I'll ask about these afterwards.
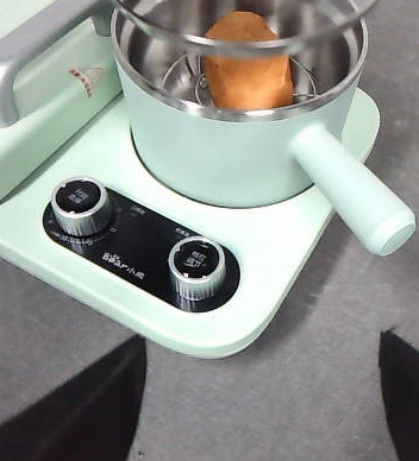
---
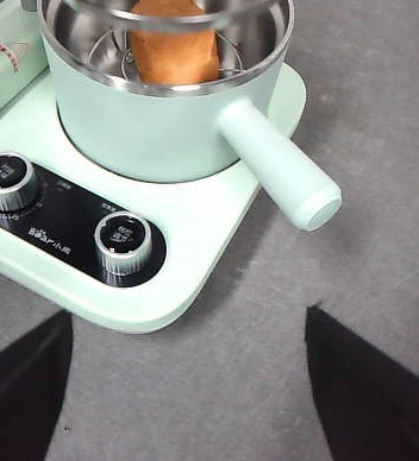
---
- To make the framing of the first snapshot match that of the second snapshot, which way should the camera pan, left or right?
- right
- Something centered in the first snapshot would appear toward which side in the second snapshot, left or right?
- left
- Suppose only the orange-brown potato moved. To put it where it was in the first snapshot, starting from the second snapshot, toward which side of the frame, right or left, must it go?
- right
